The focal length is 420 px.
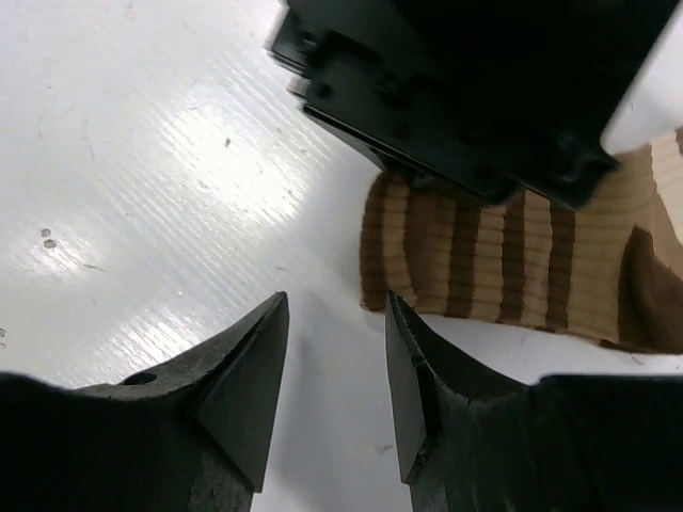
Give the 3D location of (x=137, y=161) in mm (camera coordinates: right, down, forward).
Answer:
(-93, -40, 181)

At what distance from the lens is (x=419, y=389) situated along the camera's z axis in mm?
76

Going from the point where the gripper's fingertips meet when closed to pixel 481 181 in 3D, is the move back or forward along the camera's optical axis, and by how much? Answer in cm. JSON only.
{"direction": "back", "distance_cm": 5.6}

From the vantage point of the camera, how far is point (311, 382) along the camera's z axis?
0.176 m

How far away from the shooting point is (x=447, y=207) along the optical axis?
0.604 ft

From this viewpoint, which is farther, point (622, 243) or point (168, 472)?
point (622, 243)

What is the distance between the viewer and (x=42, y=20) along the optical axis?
0.186m

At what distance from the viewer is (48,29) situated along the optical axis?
18.5cm

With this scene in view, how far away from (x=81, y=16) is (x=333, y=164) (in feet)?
0.434

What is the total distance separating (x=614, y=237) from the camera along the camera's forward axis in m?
0.189

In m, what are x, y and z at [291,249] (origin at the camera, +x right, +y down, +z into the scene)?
(-0.025, -0.002, 0.183)

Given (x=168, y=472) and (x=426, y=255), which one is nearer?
(x=168, y=472)

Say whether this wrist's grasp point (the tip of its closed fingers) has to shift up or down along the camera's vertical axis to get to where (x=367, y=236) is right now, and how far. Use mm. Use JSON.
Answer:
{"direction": "up", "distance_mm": 26}

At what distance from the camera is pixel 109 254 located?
0.572ft

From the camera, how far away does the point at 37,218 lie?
173 millimetres

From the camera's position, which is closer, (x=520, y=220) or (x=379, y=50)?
(x=379, y=50)

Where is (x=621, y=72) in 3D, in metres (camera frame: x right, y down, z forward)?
(0.052, -0.035, 0.079)

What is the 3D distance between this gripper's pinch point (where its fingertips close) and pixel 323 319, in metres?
0.033

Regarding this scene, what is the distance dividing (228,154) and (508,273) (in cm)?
13.5

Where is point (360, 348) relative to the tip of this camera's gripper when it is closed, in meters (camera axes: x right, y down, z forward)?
(0.010, 0.022, 0.031)

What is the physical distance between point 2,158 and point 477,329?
0.712 ft

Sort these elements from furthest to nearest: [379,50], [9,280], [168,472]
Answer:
[9,280] → [379,50] → [168,472]

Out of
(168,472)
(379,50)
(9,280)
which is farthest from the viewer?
(9,280)

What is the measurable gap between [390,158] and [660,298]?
128mm

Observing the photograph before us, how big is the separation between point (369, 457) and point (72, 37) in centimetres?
22.5

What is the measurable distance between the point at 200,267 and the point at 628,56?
0.159 metres

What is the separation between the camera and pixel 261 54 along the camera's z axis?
0.195m
